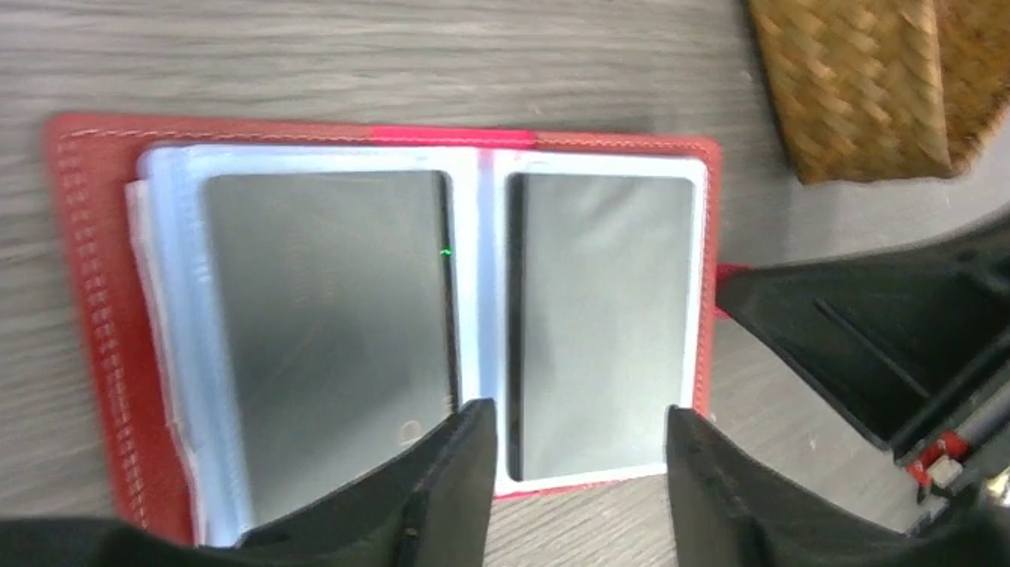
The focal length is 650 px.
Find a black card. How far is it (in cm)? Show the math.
Pixel: (325, 239)
Edges: (229, 351), (450, 321)
Span in pixels = sqrt((450 - 229)**2 + (351 - 321)**2) = 223 px
Physical span ~ 4.8 cm
Depth = focal length * physical span / span in pixels = 650 * 4.8 / 223 = 14.0 cm
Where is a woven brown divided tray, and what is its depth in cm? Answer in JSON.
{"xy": [902, 51], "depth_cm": 19.7}
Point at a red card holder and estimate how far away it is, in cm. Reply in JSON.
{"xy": [95, 142], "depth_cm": 11.5}
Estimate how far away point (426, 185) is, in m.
0.150
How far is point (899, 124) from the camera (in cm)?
21.3
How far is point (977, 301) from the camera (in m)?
0.200
